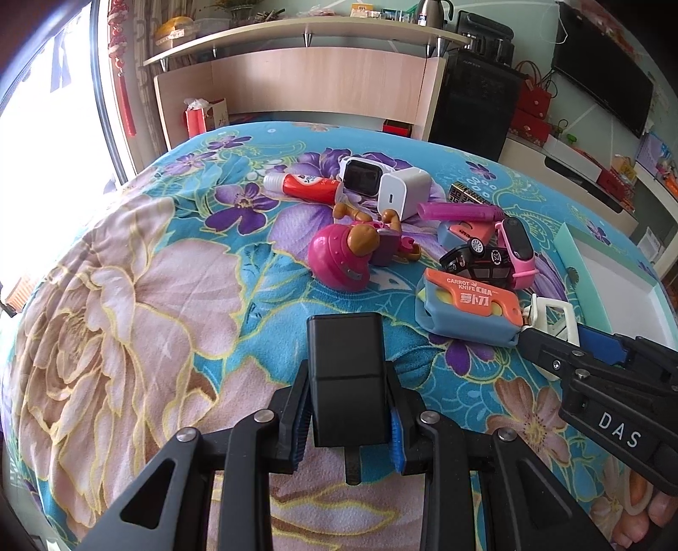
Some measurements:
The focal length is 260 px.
<question>Between the spot at pixel (168, 271) and the spot at pixel (337, 250), what's the distance, in inches? Just the number.</question>
<answer>5.0</answer>
<question>Between the spot at pixel (536, 272) and the spot at pixel (472, 460), what's the distance, in inches? Just the number.</question>
<answer>5.6</answer>
<question>Between the spot at pixel (372, 357) and the spot at pixel (217, 283), what's the distance, in inches? Just the number.</question>
<answer>4.6</answer>
<question>closest to cam between the spot at pixel (372, 357) and the spot at pixel (472, 460)?</question>
<answer>spot at pixel (472, 460)</answer>
<question>Hey, which is nearer the camera, the spot at pixel (168, 271) or the spot at pixel (514, 405)?</question>
<answer>spot at pixel (514, 405)</answer>
<question>What's the distance from my viewpoint to the spot at pixel (217, 283), in inches? Just the number.</question>
<answer>6.2</answer>
